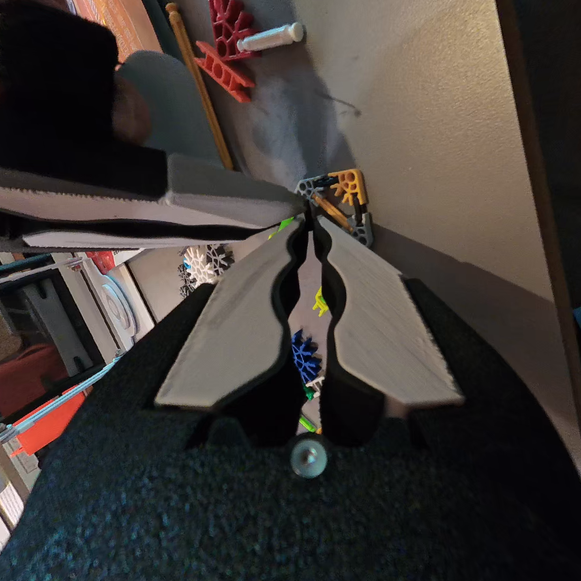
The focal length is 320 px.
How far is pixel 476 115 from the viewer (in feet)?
0.284

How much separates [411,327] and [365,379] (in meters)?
0.020

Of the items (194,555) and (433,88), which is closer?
(194,555)

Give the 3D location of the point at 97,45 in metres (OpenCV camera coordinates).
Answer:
(-0.050, -0.064, 0.081)

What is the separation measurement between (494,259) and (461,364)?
5.2 centimetres

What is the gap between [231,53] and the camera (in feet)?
0.437

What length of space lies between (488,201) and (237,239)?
104mm

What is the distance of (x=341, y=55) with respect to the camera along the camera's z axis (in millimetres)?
106

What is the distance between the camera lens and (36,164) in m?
0.072

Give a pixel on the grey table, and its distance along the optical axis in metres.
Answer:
(408,61), 0.092 metres

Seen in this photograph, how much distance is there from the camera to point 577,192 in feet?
0.497

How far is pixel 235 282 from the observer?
0.097 metres

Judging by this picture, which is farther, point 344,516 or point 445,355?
point 445,355

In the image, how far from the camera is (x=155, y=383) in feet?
0.237

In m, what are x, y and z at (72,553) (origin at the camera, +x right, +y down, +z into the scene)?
(-0.028, 0.034, 0.049)

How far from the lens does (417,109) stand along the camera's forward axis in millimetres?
97

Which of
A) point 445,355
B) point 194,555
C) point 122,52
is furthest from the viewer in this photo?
point 122,52

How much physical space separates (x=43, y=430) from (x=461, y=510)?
78.08 inches
